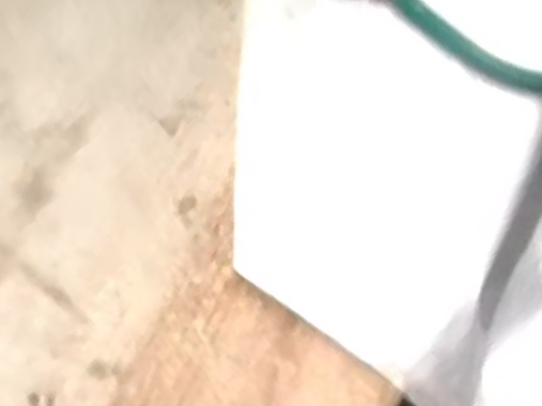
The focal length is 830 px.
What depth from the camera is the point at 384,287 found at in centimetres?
34.1

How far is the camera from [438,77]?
37.3cm

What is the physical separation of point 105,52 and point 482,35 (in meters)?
0.18

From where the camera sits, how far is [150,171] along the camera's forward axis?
1.250ft

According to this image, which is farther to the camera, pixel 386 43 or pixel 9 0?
pixel 9 0

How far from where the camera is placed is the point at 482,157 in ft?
1.19

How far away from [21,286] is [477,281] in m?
0.20

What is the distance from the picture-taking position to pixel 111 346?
0.35 metres

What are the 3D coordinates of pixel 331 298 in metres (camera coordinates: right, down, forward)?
(0.025, 0.040, 0.339)

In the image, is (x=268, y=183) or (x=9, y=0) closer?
(x=268, y=183)

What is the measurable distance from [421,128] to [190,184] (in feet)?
0.34

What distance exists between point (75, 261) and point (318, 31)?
0.482 feet

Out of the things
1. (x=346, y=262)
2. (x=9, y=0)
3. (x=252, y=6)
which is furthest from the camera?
(x=9, y=0)

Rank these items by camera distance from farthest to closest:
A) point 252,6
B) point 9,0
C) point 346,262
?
1. point 9,0
2. point 252,6
3. point 346,262

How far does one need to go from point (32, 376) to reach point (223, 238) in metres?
0.10

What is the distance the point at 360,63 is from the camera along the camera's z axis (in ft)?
1.24

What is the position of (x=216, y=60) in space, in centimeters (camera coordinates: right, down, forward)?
(-2.4, -6.5, 39.8)

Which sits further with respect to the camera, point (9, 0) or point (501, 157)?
point (9, 0)

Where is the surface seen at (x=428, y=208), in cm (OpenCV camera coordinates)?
(6.8, 0.3, 35.5)

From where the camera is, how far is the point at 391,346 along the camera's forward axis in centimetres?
32.9

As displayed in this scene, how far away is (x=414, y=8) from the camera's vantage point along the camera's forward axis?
0.38m

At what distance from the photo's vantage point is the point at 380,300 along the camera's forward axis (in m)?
0.34

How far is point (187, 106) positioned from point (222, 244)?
0.07 meters
